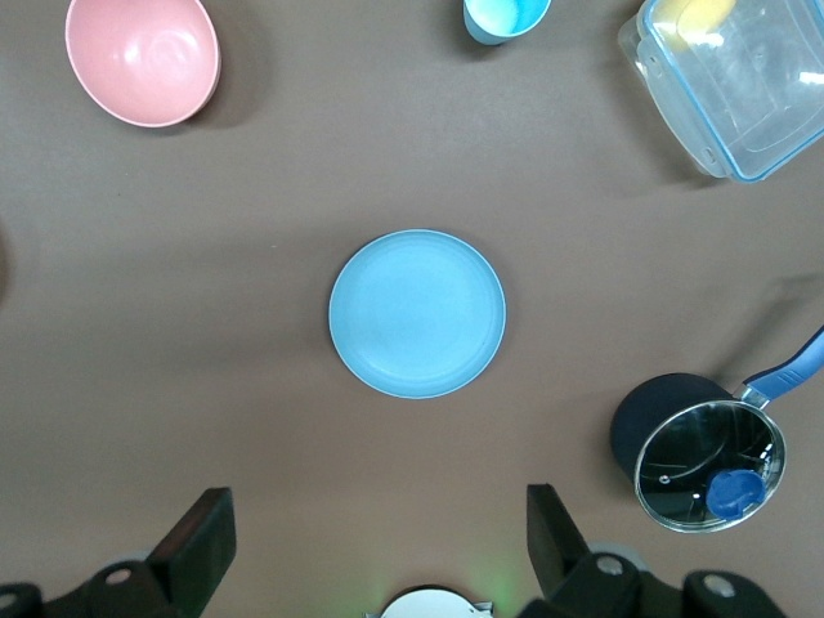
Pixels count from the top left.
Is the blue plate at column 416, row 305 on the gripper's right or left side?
From what I can see, right.
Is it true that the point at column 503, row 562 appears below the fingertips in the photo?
Yes.
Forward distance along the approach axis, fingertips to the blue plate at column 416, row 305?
About 16.3 in.
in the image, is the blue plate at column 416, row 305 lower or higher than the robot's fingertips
The blue plate at column 416, row 305 is higher in the image.
